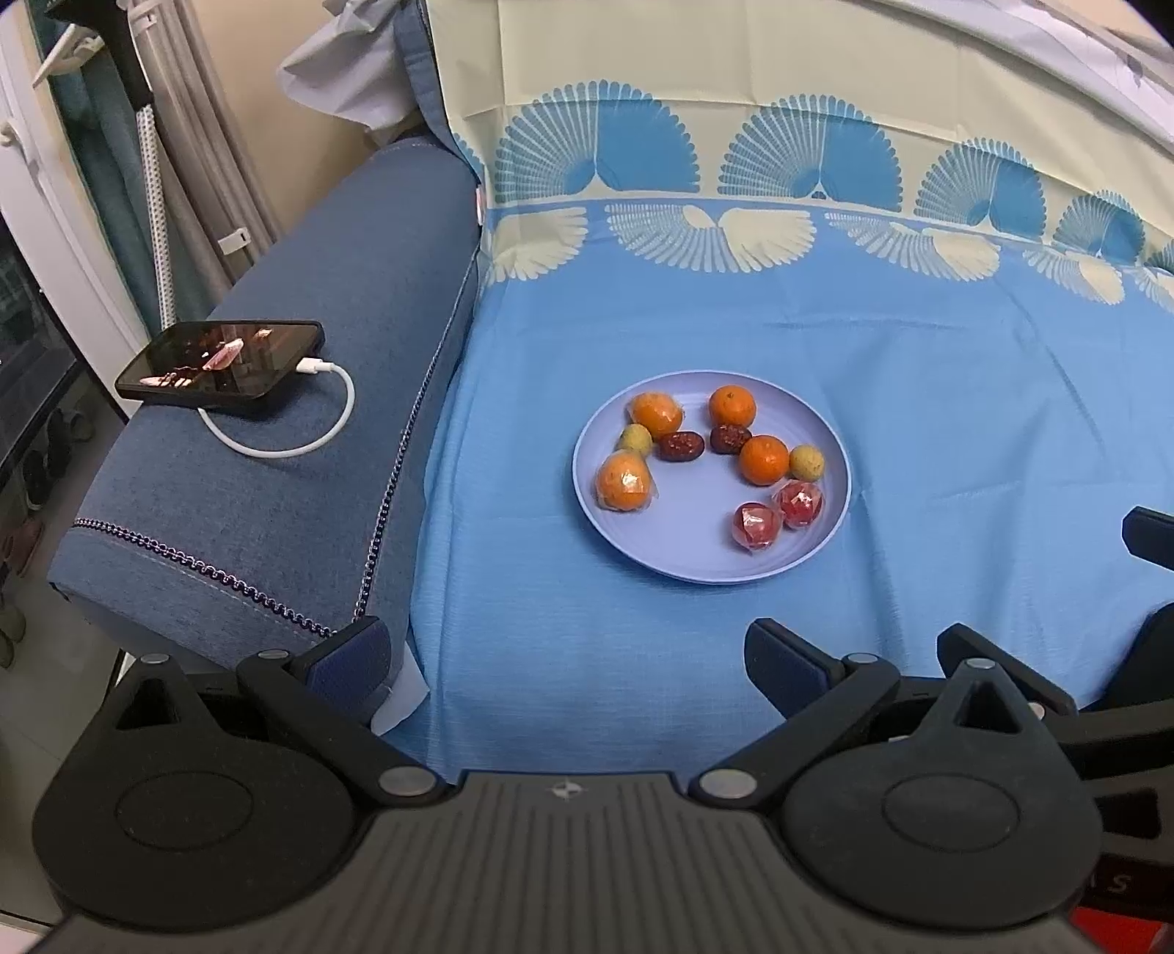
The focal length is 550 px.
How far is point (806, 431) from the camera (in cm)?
39.0
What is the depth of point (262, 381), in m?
0.27
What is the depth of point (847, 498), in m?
0.34
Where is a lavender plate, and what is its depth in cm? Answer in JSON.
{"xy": [679, 538], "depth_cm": 36.0}
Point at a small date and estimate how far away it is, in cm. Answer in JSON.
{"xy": [682, 445], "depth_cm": 39.2}
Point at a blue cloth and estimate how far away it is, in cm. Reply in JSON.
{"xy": [1000, 412], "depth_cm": 38.9}
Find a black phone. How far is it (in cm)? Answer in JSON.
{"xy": [226, 365], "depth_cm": 27.9}
